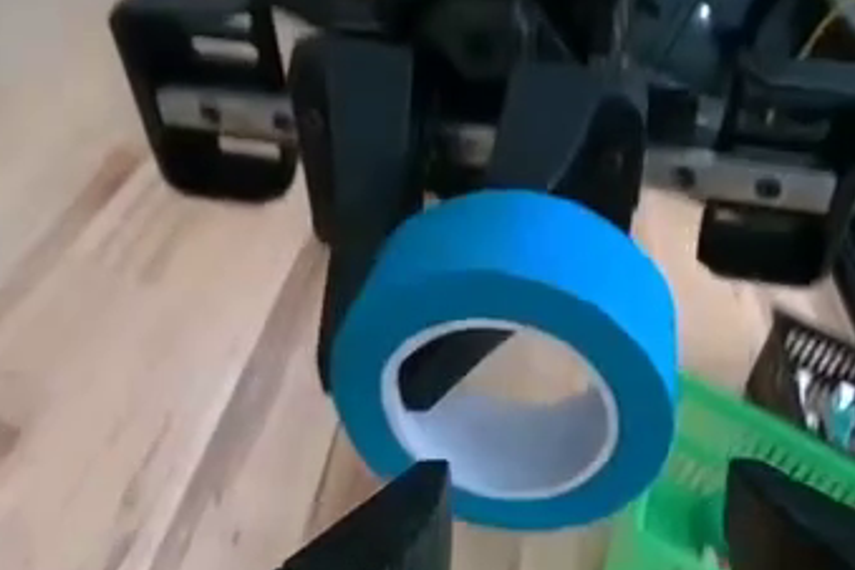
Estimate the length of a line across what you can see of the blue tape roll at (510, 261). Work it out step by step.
True span ≈ 5.6 cm
Edge pixels: (369, 281), (670, 441)
Apparent span = √((670 - 369)² + (441 - 281)²) = 341 px
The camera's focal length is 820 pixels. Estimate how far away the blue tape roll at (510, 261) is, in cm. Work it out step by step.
Distance from the camera = focal length × true span / apparent span = 820 × 5.6 / 341 = 13.5 cm
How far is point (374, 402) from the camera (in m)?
0.141
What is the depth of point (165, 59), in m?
0.202
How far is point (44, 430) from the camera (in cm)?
28.4
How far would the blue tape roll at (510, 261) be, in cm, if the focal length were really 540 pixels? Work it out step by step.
Distance from the camera = focal length × true span / apparent span = 540 × 5.6 / 341 = 8.9 cm
